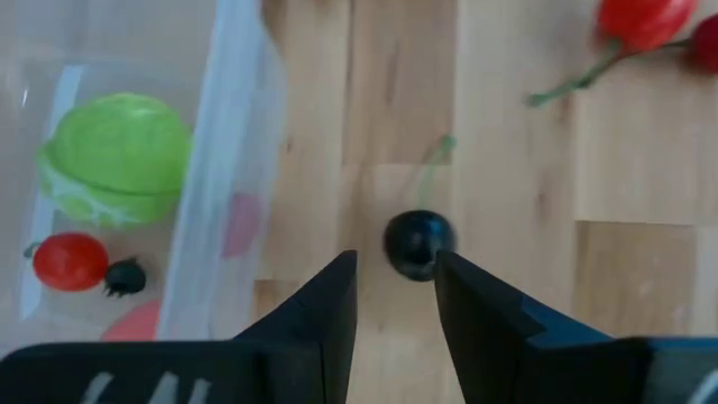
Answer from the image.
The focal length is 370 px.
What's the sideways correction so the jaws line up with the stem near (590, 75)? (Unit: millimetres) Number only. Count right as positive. 72
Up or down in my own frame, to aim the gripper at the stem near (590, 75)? up
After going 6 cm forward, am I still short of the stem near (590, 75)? nope
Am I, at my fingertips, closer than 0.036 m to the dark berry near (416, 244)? yep
